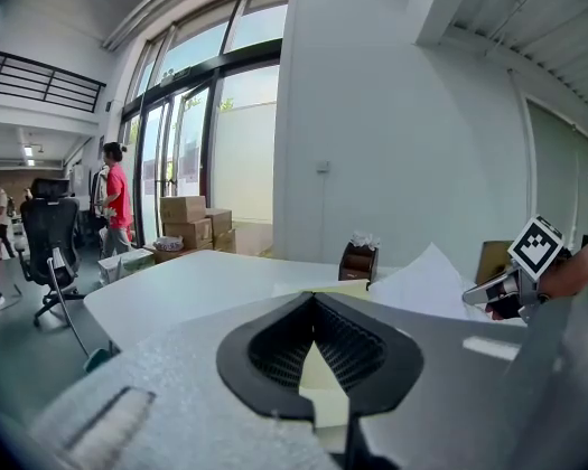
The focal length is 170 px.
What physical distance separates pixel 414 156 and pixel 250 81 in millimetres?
1847

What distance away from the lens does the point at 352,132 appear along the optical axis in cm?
100.0

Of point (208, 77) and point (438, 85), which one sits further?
point (208, 77)

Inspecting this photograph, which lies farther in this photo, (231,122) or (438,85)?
(231,122)

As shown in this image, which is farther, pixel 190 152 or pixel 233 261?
pixel 190 152

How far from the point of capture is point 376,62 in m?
0.797

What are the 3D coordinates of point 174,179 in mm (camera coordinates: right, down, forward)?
(-1580, -675, 1910)

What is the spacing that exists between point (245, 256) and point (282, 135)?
0.906m

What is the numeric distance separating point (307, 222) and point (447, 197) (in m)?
1.053

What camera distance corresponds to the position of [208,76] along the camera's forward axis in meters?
1.464

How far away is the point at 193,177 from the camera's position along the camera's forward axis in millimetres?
1810

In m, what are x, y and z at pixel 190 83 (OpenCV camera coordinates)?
(-1.445, -1.952, 1.553)

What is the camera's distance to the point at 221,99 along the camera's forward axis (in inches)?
60.28

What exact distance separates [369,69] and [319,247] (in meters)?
1.435

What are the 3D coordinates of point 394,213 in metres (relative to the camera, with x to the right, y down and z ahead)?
(0.698, -0.139, 1.048)

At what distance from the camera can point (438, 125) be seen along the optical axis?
804mm

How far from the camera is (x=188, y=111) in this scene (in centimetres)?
169.0

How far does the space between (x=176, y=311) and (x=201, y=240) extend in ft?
2.809

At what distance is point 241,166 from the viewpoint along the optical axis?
161.7cm

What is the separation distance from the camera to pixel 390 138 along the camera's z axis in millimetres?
936

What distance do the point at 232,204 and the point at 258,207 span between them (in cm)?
32.1
